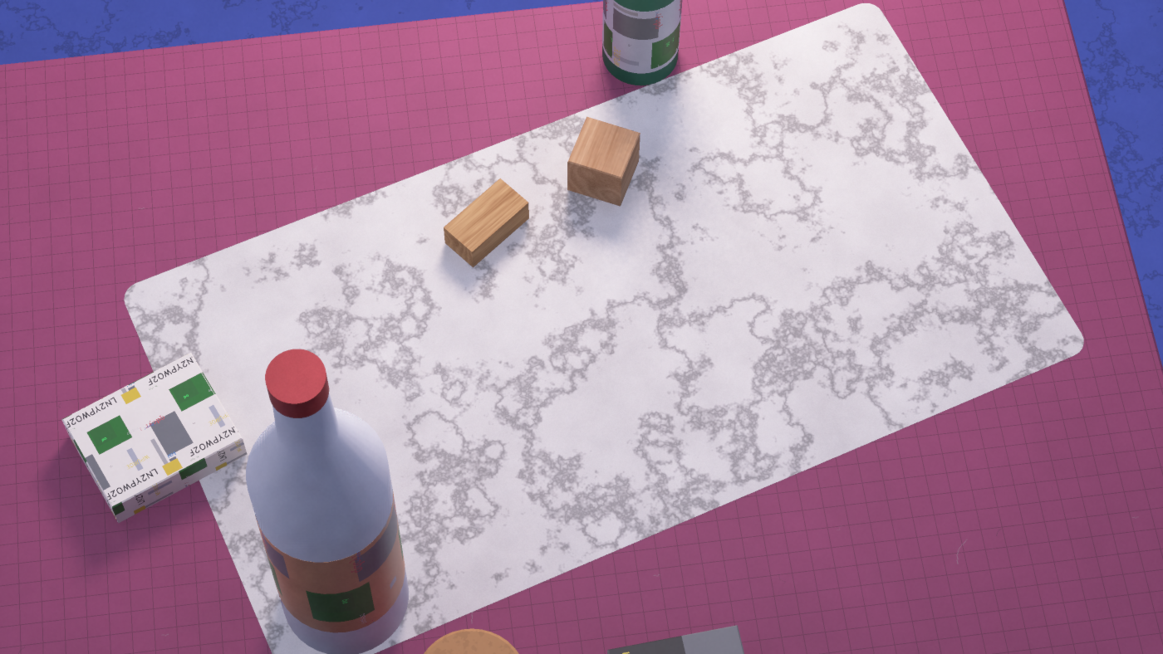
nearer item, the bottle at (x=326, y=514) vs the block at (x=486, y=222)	the bottle
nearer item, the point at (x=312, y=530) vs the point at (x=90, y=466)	the point at (x=312, y=530)
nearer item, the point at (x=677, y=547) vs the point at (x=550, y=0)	the point at (x=677, y=547)
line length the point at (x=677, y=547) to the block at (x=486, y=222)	0.8 ft
